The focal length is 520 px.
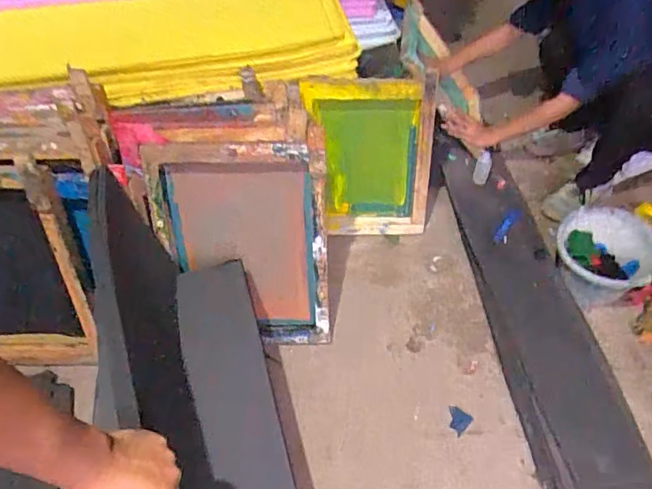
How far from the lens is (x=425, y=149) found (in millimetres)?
1257

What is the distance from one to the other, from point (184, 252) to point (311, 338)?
329 millimetres

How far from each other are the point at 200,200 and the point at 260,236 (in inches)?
5.37

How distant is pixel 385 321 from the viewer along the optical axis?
1.192 meters

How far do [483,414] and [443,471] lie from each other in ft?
0.480

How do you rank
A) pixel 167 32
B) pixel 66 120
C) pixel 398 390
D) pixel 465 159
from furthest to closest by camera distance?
pixel 465 159
pixel 167 32
pixel 398 390
pixel 66 120

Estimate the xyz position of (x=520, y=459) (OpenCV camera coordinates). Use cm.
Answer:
(38.7, 42.9, 99.2)

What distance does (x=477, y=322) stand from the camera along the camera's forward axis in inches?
47.22

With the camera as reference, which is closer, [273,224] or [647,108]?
[273,224]

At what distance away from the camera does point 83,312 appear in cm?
108.3

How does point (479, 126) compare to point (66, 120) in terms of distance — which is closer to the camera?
point (66, 120)

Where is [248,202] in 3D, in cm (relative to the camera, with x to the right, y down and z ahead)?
(-15.2, -8.1, 105.0)

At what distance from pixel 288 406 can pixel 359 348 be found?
20.1 centimetres

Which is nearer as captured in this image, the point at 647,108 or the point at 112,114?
the point at 112,114

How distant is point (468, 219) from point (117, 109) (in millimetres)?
857

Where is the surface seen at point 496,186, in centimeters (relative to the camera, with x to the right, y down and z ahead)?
(45.5, -15.3, 136.1)

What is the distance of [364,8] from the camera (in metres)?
1.376

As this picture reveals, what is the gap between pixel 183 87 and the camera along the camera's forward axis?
114.9 cm

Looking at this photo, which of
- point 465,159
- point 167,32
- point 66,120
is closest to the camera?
point 66,120

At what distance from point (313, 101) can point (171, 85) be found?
300 mm

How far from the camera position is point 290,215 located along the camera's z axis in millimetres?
1057

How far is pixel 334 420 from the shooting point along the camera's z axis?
1084mm

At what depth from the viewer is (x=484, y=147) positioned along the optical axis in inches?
54.58
